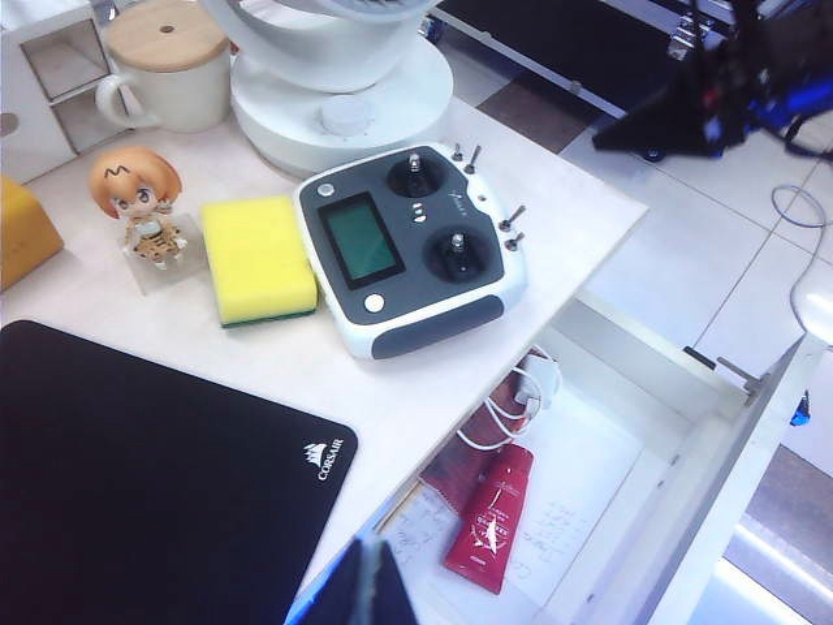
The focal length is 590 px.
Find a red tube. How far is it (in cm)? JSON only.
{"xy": [491, 517], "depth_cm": 51.8}
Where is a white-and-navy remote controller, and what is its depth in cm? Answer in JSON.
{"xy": [414, 249], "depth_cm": 43.5}
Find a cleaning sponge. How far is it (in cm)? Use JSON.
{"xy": [258, 255], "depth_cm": 44.3}
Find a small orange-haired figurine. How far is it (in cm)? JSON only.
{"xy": [141, 210], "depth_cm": 41.5}
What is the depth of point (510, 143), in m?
0.594
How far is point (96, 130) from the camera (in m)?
0.535
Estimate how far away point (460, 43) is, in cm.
207.0
